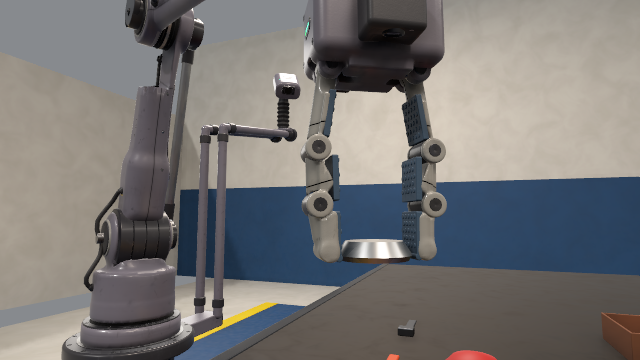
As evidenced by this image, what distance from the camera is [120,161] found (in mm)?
5999

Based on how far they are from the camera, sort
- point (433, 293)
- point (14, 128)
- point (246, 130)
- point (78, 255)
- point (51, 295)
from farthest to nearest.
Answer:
point (78, 255) → point (51, 295) → point (14, 128) → point (433, 293) → point (246, 130)

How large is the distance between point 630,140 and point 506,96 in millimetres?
1569

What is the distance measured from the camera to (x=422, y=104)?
22.7 centimetres

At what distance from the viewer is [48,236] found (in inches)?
193.89

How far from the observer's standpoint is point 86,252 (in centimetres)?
541.2

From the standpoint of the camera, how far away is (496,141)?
5384 mm

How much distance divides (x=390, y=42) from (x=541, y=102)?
19.454ft

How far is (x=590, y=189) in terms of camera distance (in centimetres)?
492.6

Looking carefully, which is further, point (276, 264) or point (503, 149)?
point (276, 264)

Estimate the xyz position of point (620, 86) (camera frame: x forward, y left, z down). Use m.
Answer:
(4.925, -3.882, -1.208)

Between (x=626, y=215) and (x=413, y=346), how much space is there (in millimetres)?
5541

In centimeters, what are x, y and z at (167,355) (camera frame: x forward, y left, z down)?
(50.3, 20.1, 23.1)

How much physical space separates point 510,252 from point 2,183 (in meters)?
6.409

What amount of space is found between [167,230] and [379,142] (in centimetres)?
558.4

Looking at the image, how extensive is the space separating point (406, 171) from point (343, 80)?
0.225 feet

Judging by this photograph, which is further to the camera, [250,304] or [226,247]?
[226,247]

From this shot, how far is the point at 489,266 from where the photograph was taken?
5255mm

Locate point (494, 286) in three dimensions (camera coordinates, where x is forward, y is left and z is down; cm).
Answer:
(118.1, -54.1, 33.0)

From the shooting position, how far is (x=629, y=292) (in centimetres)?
109.2

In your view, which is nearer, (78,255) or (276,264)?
(78,255)

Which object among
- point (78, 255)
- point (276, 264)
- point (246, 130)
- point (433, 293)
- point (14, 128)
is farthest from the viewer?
point (276, 264)

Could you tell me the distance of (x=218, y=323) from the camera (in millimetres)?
755
